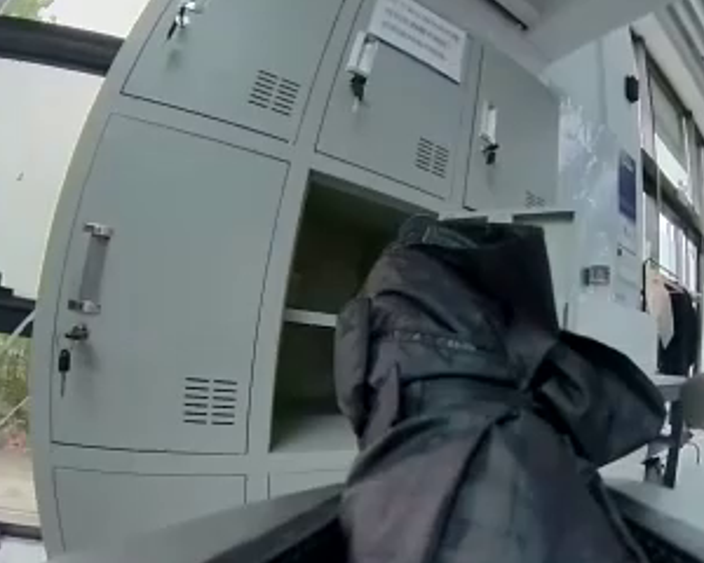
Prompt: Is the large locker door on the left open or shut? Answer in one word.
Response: Shut

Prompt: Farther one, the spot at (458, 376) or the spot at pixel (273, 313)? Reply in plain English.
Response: The spot at pixel (273, 313) is further.

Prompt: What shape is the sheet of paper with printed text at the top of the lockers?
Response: A flat rectangle

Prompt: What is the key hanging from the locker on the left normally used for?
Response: It is used to lock and unlock the locker door.

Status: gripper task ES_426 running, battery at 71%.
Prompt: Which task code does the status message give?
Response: The status message gives the task code ES_426.

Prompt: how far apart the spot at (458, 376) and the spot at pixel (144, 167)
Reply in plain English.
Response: My estimate is 20.0 in.

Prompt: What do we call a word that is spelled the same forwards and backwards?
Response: A word spelled the same forwards and backwards is called a palindrome.

